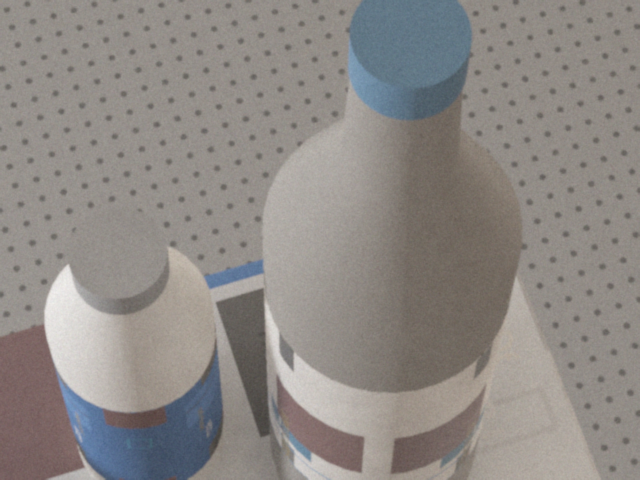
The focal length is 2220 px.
Of the spot at pixel (130, 477) and the spot at pixel (320, 386), the one farther from the camera is the spot at pixel (130, 477).
Measured from the camera, the bottle at pixel (388, 264) is 610 mm away.
The distance between the camera and the spot at pixel (334, 465) comes out to 738 mm.
The spot at pixel (65, 312) is farther from the camera than the spot at pixel (354, 119) by 124 mm.
The spot at pixel (283, 454) appears at a camera distance of 776 mm.
The spot at pixel (82, 18) has a depth from the camera of 1948 mm.
